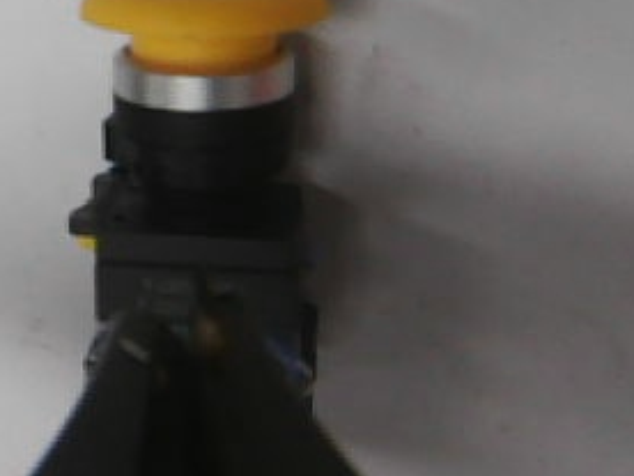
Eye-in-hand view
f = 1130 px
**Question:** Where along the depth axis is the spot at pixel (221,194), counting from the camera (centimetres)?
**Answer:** 17.1cm.

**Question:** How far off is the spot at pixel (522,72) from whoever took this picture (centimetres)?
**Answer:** 18.9cm.

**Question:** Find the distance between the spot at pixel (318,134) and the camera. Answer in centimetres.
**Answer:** 19.4cm.

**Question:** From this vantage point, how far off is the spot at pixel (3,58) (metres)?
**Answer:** 0.190m.

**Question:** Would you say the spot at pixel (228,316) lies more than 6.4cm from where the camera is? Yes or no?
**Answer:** Yes.

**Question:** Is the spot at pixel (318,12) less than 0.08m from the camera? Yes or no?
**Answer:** No.

